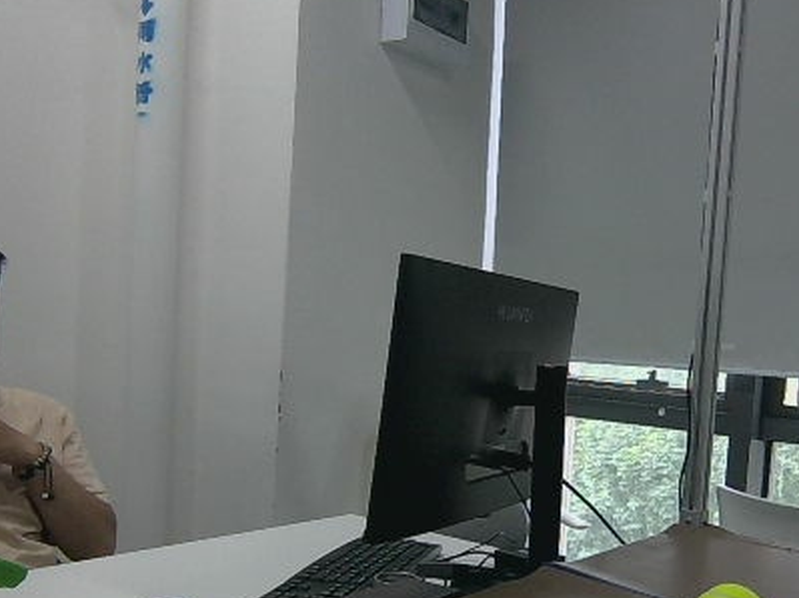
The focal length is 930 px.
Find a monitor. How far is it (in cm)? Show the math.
Location: (477, 353)
Edge pixels: (464, 520), (496, 272)
Apparent size = √((496 − 464)² + (520 − 272)²) = 250 px
Physical size ≈ 31.3 cm
Depth = focal length × physical size ÷ apparent size = 930 × 31.3 ÷ 250 = 116.4 cm
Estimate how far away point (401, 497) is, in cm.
102.5
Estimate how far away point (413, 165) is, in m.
2.69
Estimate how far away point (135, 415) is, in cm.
246.2
